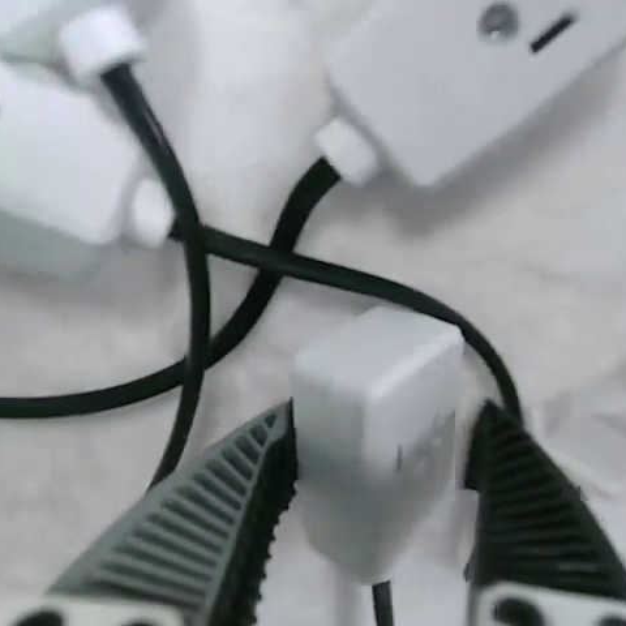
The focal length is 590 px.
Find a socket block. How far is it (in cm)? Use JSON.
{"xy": [368, 385], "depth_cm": 9.6}
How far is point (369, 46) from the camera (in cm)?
9.0
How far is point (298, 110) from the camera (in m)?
0.11
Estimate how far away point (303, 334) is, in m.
0.13
